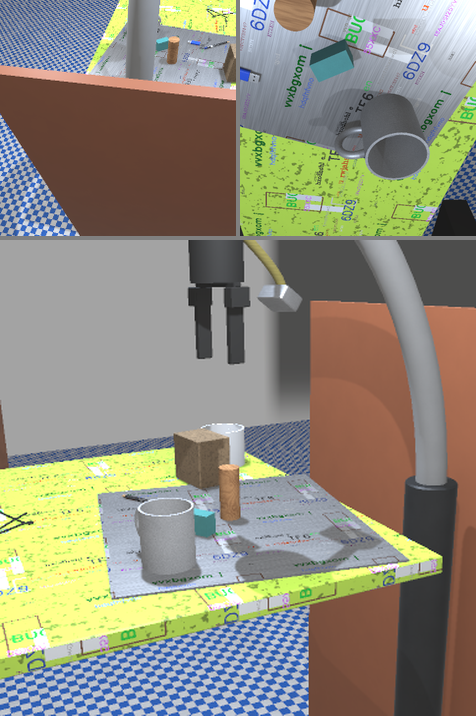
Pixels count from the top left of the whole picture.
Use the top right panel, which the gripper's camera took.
<question>Please check if the fingers are aligned to the block within 5 cm.</question>
<answer>Yes.</answer>
<question>Give the along-axis distance from the fingertip plane to the block. Give it in cm. Leave out the unit.</question>
<answer>22.5</answer>
<question>What's the sideways correction so the jaws line up with the mug, in cm? Leave out the unit. Use signs: + is right.</question>
<answer>7.5</answer>
<question>fingers to the USB stick how far
Give it in cm. Leave out the unit.</question>
<answer>28.3</answer>
<question>Approach-axis distance from fingertips to the mug, please. Give it in cm. Leave out the unit.</question>
<answer>22.8</answer>
